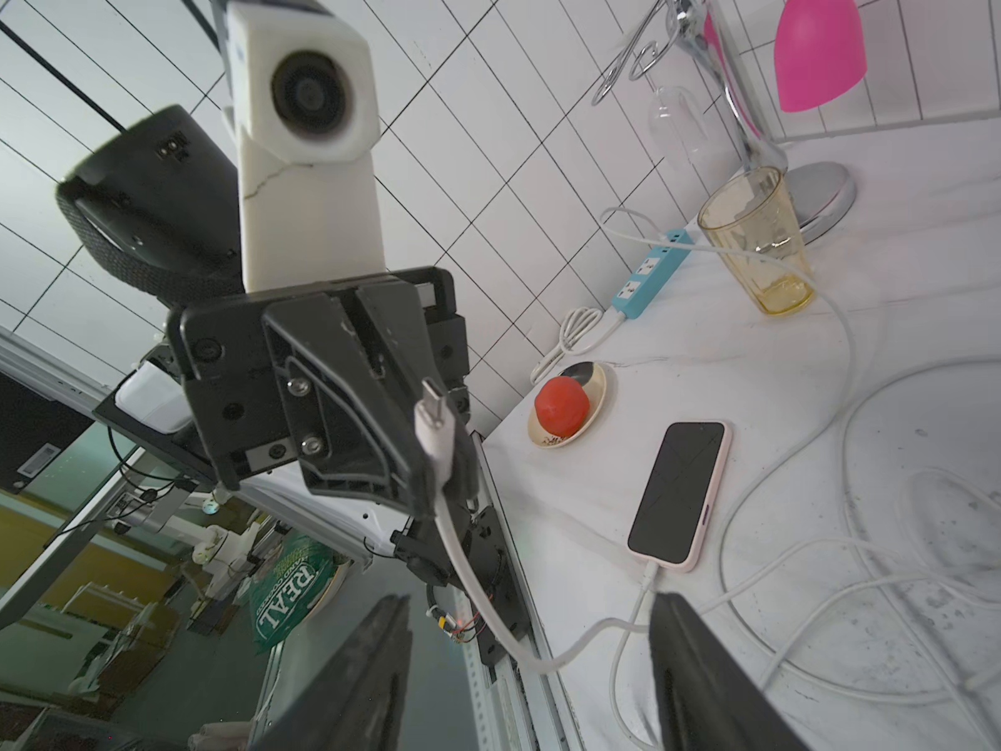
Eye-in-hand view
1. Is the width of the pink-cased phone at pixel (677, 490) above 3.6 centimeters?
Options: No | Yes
Yes
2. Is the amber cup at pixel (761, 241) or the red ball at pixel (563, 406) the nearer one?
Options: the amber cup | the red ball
the amber cup
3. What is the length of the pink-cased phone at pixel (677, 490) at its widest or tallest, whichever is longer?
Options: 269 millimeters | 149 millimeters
149 millimeters
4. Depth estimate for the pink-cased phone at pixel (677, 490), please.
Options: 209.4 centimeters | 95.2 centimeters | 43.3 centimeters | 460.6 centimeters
43.3 centimeters
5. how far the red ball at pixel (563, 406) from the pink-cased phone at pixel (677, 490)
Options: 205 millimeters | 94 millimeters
205 millimeters
